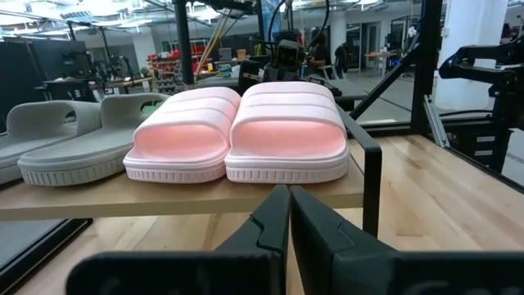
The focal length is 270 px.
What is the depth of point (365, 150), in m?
0.189
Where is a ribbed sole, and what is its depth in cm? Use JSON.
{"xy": [254, 175], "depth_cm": 21.1}
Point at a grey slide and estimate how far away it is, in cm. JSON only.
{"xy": [84, 159], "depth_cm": 23.8}
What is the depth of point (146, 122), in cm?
25.3
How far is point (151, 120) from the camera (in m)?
0.252
